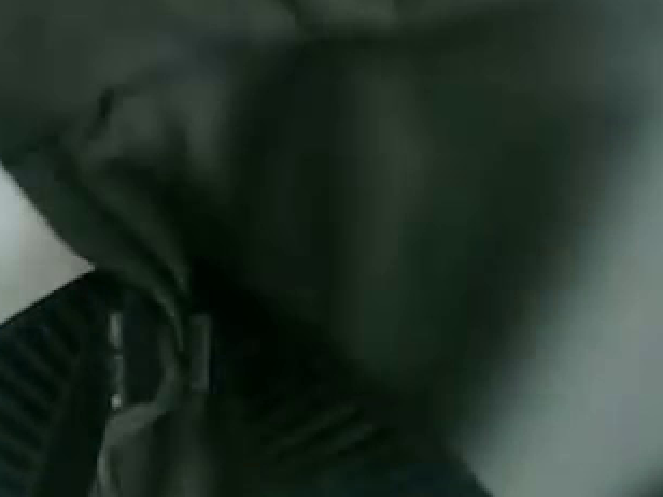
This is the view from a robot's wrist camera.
**Estimate how far from the lens the point at column 85, row 246 is.
(A) 6.8 centimetres (B) 54.2 centimetres (C) 13.6 centimetres (D) 27.2 centimetres**
(C) 13.6 centimetres

**Give me the range from the camera to the point at column 298, row 480.
(A) 15.0 centimetres (B) 9.6 centimetres (C) 23.7 centimetres (D) 37.2 centimetres**
(B) 9.6 centimetres

**Estimate the camera's range to the point at column 50, row 409.
(A) 6.5 centimetres (B) 10.2 centimetres (C) 4.1 centimetres (D) 16.1 centimetres**
(B) 10.2 centimetres

**whats closer to the camera the point at column 304, row 384 or the point at column 147, row 209
(A) the point at column 147, row 209 (B) the point at column 304, row 384**
(B) the point at column 304, row 384

**How far do you reckon the point at column 59, row 254 is from the point at column 50, row 409?
(A) 3.9 centimetres (B) 2.6 centimetres**
(A) 3.9 centimetres

**Please estimate how far the point at column 298, row 480 lies from the point at column 26, row 231.
(A) 6.1 centimetres (B) 9.3 centimetres**
(A) 6.1 centimetres

**The point at column 59, row 254 is how far from the camera?
(A) 8.2 centimetres (B) 13.6 centimetres (C) 4.9 centimetres (D) 3.0 centimetres**
(B) 13.6 centimetres

**Distance of the point at column 26, row 231 from the lens?
(A) 33.5 centimetres (B) 21.3 centimetres (C) 13.5 centimetres**
(C) 13.5 centimetres

